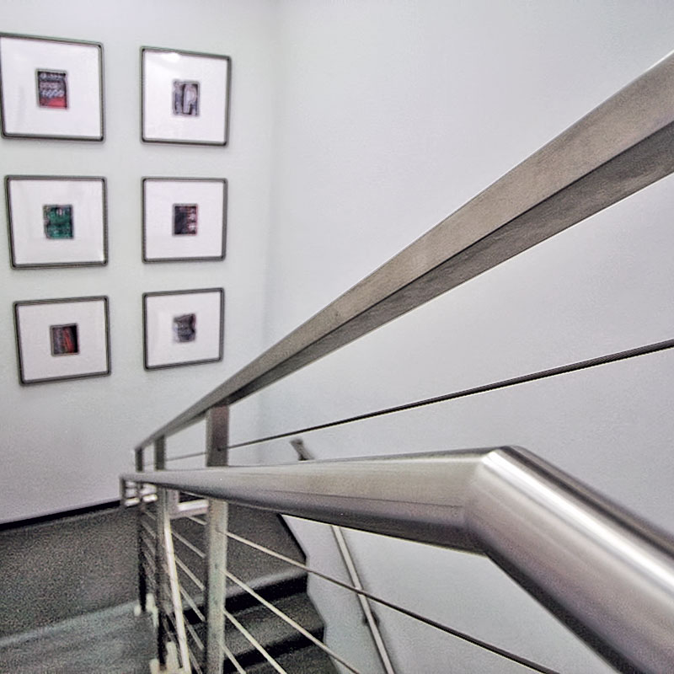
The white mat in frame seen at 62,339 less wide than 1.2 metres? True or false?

True.

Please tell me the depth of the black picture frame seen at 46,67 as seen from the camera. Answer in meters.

3.37 metres.

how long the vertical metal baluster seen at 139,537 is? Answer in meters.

0.79 metres.

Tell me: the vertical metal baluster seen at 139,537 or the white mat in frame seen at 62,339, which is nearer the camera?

The vertical metal baluster.

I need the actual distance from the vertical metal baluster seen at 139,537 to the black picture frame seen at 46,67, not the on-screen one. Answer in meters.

2.49 metres.

